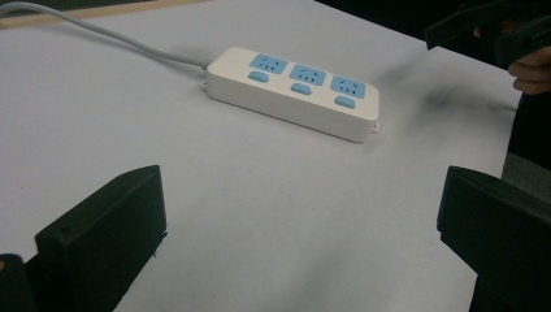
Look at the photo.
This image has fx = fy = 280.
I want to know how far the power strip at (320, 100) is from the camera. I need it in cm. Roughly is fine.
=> 26 centimetres from the camera.
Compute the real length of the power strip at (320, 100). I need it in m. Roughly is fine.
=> 0.16 metres or so.
